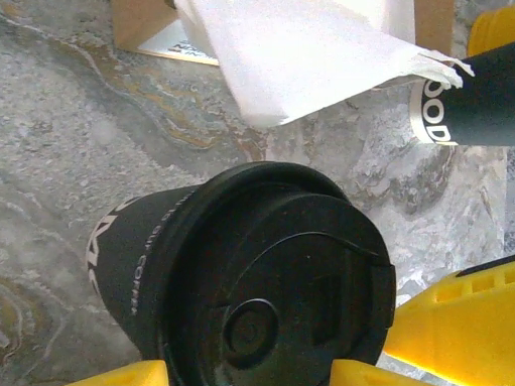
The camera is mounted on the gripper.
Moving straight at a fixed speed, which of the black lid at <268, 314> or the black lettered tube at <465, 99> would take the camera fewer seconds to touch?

the black lid

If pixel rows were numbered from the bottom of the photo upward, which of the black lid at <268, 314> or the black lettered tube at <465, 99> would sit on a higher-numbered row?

the black lettered tube

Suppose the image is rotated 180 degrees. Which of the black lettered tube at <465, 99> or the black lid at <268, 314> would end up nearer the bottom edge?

the black lettered tube

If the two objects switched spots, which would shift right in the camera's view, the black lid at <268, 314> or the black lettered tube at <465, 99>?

the black lid

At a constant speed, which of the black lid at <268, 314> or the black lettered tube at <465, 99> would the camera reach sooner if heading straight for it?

the black lid

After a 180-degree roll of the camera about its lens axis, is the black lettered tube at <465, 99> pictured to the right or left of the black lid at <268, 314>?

left

